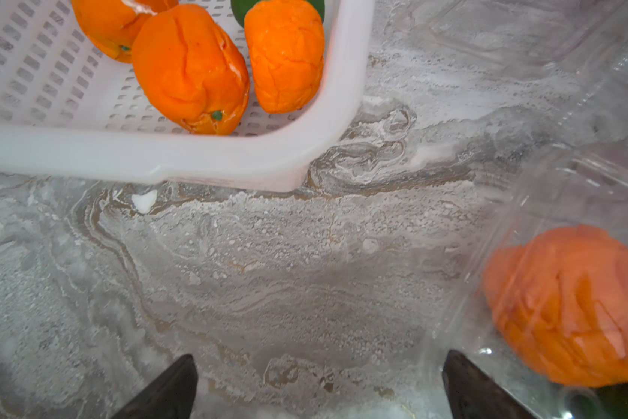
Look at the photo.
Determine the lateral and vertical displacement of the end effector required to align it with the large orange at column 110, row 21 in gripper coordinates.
left: 5.9 in, then up: 4.9 in
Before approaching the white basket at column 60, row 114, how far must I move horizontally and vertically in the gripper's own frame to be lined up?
left: 8.2 in, then up: 2.7 in
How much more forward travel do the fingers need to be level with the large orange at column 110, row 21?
about 6.2 in
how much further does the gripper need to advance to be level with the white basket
about 6.0 in
